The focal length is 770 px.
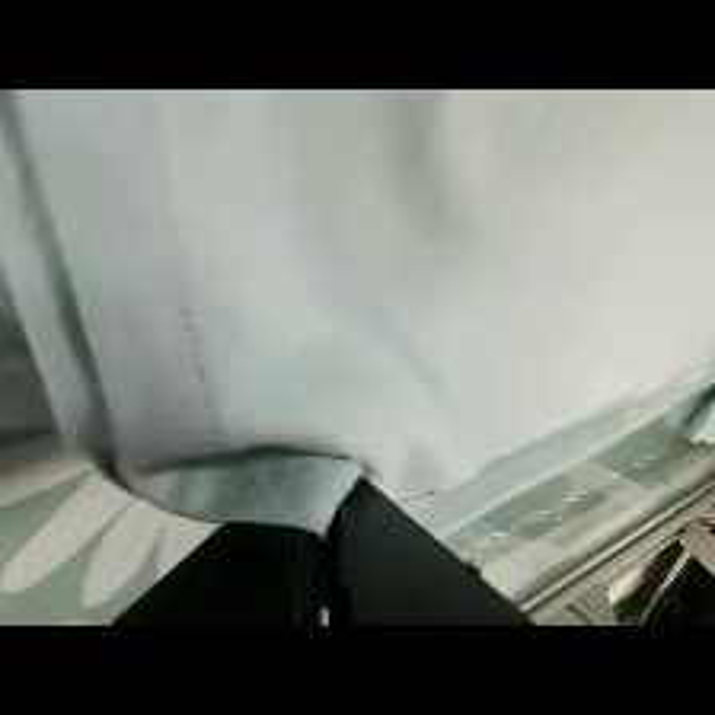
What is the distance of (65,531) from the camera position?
15.5 cm

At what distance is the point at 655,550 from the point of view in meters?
0.539

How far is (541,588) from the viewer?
414 millimetres

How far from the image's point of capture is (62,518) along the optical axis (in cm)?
15.2

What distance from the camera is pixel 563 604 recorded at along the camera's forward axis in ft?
1.490

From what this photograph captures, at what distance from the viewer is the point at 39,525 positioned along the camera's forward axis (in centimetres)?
14.9

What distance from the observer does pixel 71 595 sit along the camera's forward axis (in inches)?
6.57
